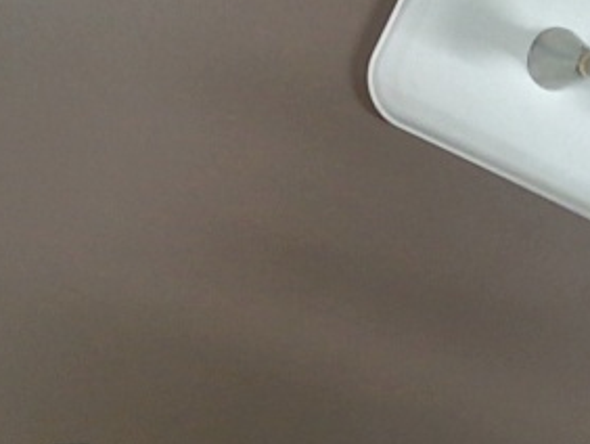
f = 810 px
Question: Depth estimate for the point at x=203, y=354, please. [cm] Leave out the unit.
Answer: 53.8

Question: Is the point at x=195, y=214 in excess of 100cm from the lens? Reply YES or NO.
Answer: NO.

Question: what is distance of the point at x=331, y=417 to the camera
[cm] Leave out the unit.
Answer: 56.2

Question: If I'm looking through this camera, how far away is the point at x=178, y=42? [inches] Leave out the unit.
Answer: 19.1

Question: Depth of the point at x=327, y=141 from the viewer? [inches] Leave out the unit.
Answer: 20.1

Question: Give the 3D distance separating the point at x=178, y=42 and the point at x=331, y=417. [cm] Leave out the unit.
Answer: 26.9

